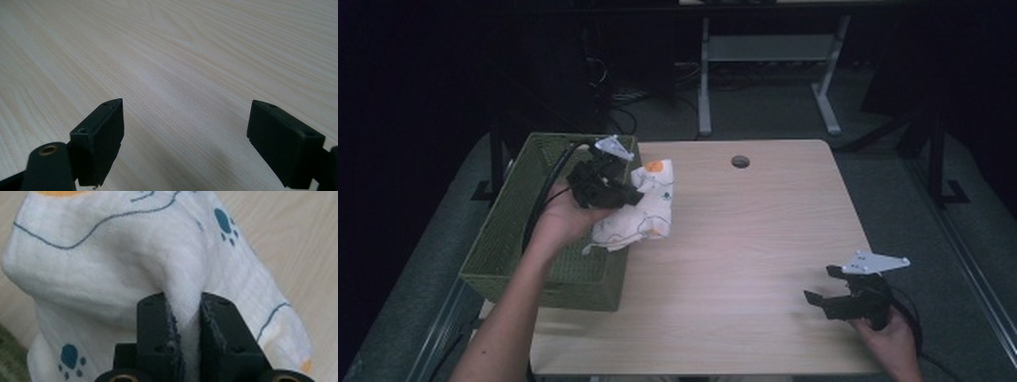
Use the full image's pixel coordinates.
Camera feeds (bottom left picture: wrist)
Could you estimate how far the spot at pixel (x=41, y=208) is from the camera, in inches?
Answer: about 4.7 in
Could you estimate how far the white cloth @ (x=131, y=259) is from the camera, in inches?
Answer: about 4.2 in
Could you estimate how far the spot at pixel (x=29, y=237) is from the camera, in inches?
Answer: about 4.6 in
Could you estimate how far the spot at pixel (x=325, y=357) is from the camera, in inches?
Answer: about 12.0 in
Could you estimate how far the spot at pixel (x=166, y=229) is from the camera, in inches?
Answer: about 3.9 in
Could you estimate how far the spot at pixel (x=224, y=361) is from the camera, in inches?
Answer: about 3.0 in
